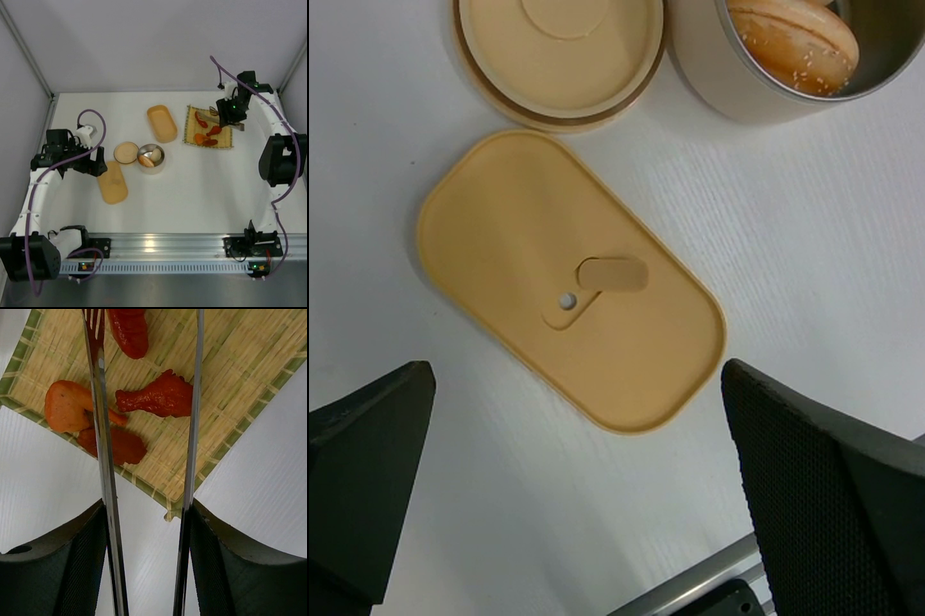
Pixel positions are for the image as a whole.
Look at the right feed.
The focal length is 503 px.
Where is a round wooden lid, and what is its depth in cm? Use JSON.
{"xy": [562, 53], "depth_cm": 26.2}
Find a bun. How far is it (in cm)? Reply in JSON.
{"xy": [791, 44], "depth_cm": 23.2}
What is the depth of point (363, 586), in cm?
10.4
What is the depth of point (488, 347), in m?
0.28
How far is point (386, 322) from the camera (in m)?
0.27
